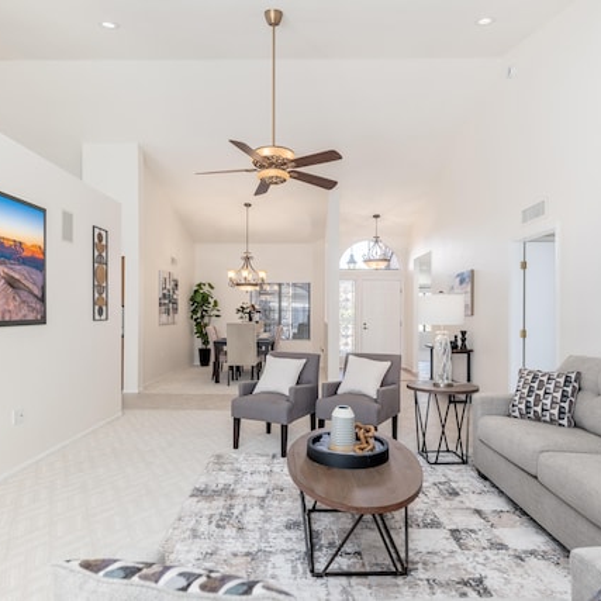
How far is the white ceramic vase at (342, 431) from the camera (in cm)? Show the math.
Opposite edges: (343, 405), (343, 452)
True size ≈ 25.0 cm
Size in the image = 452 - 405 = 47 px
Focal length ≈ 460 px
Depth = focal length · true size / size in the image = 460 · 25.0 / 47 = 244.7 cm
